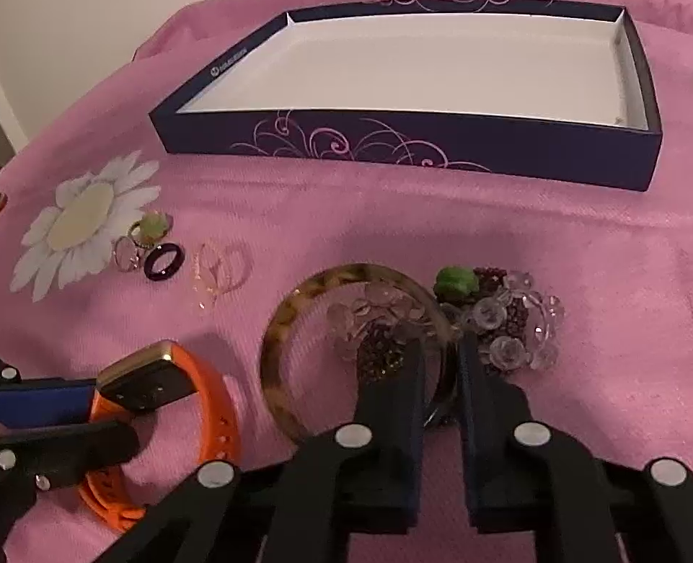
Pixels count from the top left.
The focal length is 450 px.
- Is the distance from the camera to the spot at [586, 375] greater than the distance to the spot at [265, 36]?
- no
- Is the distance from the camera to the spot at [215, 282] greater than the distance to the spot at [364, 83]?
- no
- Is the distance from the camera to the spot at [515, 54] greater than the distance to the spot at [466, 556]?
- yes
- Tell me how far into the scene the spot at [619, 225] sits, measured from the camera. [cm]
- ~15.2 cm
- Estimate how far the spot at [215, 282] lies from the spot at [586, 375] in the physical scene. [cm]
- ~15.1 cm
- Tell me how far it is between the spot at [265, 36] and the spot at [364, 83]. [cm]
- ~13.7 cm
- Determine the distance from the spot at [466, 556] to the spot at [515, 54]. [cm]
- ~29.6 cm
